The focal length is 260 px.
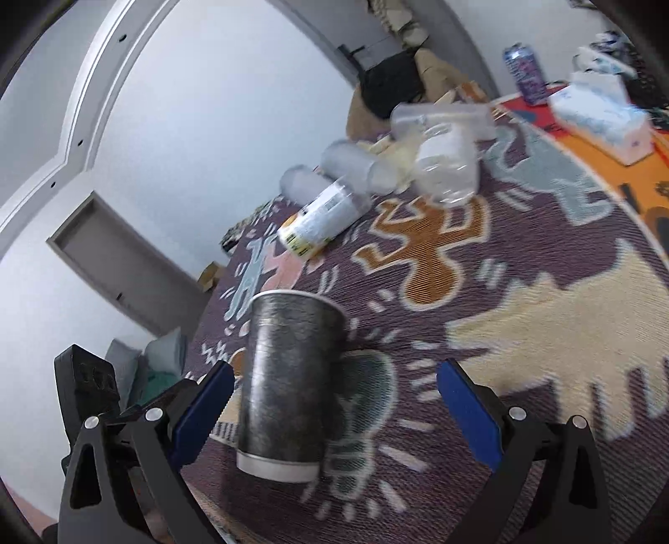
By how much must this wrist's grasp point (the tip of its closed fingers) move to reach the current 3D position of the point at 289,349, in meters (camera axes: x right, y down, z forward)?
(-0.031, 0.006, 0.038)

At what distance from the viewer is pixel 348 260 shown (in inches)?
12.26

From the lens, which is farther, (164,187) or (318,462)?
(164,187)

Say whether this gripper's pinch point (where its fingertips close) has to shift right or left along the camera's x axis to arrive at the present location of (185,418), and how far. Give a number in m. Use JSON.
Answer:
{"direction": "left", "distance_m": 0.051}

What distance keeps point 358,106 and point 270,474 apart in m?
1.135

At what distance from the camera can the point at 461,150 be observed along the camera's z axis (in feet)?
0.689

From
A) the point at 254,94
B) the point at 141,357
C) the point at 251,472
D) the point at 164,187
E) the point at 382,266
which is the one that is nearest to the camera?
the point at 251,472

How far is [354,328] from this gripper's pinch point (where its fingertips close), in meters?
0.110

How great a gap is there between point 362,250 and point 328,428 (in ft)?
0.660

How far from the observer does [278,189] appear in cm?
189.5

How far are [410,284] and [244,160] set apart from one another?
6.325ft

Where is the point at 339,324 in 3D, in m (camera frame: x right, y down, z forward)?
(0.004, 0.029, 0.197)

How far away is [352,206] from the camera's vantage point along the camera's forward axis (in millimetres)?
323

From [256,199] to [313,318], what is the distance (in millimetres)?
2038

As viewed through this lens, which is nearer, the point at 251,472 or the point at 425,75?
the point at 251,472

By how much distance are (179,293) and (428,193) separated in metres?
2.883

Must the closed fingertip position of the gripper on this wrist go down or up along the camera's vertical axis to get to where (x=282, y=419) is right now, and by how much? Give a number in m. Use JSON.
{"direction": "down", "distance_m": 0.048}

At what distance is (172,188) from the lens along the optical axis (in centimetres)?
189.5

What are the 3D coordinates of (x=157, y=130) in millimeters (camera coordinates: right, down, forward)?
(-1472, -1293, 1450)

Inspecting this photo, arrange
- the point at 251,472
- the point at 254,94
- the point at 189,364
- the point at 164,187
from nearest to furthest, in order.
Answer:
1. the point at 251,472
2. the point at 189,364
3. the point at 254,94
4. the point at 164,187

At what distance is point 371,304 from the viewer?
24.3 centimetres

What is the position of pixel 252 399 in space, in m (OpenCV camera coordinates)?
(-0.055, 0.076, 0.154)

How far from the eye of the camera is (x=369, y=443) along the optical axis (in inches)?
6.25

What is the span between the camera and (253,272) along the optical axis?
0.495m

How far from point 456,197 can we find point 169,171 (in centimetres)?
238.2

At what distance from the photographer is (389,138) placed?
0.438m

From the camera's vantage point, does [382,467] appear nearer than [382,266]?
Yes
